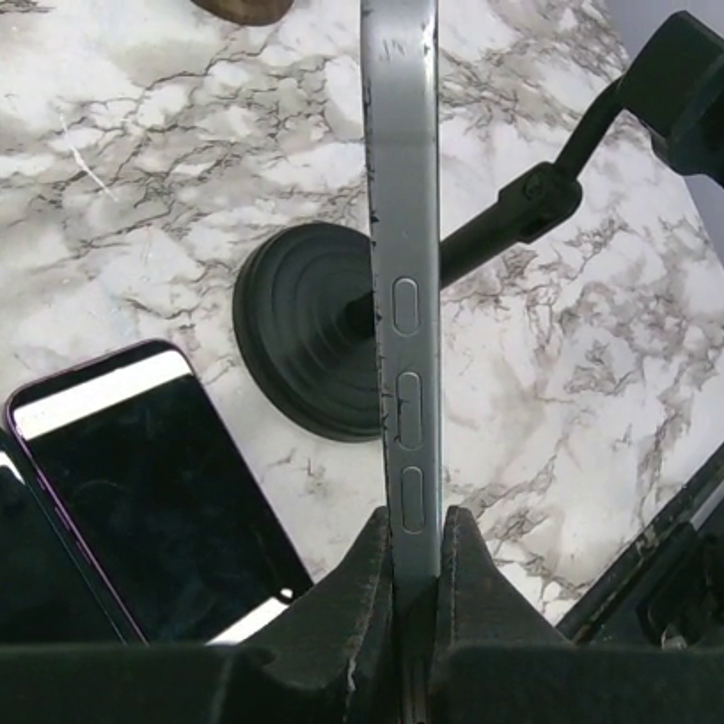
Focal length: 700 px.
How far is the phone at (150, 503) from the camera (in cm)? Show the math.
Physical span ~ 6.8 cm
Opposite edges: (83, 542), (238, 453)
Span in pixels = sqrt((238 - 83)**2 + (542 - 453)**2) = 179 px
Distance from the camera = focal length * physical span / span in pixels = 700 * 6.8 / 179 = 26.6 cm
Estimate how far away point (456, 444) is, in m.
0.392
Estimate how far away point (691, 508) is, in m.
0.542
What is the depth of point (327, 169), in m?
0.379
